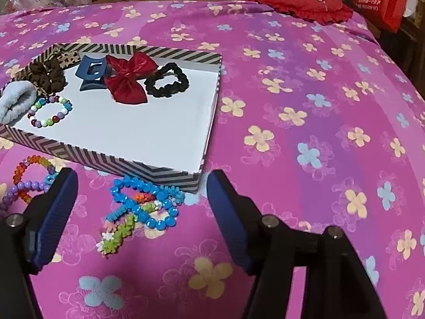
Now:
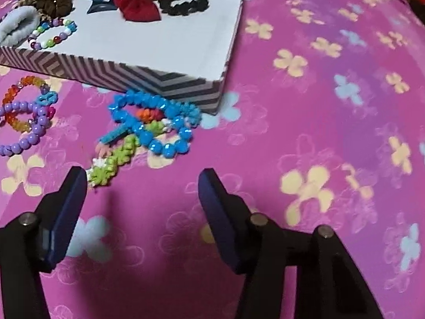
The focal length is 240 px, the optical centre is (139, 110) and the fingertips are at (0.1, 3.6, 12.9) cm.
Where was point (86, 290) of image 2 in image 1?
out of view
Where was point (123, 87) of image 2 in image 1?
[121, 173]
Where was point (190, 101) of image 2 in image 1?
[175, 185]
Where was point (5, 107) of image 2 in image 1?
[18, 186]
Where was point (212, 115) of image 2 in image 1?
[193, 193]
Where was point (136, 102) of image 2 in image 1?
[132, 186]
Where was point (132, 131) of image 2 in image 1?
[131, 211]
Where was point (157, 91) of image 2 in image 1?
[149, 178]
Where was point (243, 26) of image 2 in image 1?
[219, 105]
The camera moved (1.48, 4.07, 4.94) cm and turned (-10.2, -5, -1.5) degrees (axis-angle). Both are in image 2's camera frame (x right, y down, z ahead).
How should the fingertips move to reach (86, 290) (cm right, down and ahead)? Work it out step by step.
Same point in image 1: out of view, so can't triangulate
Depth by eye ≈ 11.5 cm
Right of the camera ≈ -3.3 cm
Down from the camera ≈ 11.2 cm
Offset = (right, down, depth) - fingertips = (-3.3, 11.2, 11.5) - (0.1, 3.6, 12.9) = (-3.4, 7.6, -1.4) cm
If I closed now, would that point be between the fingertips? no
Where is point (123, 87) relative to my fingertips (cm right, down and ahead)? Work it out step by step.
Same point in image 1: (121, 173)
Lens distortion: small
Corrected for the turn = (121, 173) rotated by (10.2, 5, 1.5) degrees = (141, 129)
Shift in y = 129 - 87 = 42 px
Pixels from centre = 129 - 110 = 19 px
Depth = (focal length · move down - pixels from centre · move ahead) / shift = (240 · 4.07 - 19 · 4.94) / 42 = (976.8 - 93.86) / 42 = 882.94 / 42 = 21.0 cm
Right of the camera = (x - centre x) · depth / focal length = (123 - 139) · 21.0 / 240 = -1.4 cm
Down from the camera = (y - centre y) · depth / focal length = (87 - 110) · 21.0 / 240 = -2.0 cm
Offset = (right, down, depth) - fingertips = (-1.4, -2.0, 21.0) - (0.1, 3.6, 12.9) = (-1.5, -5.6, 8.1) cm
If I closed now, would that point be between the fingertips? no
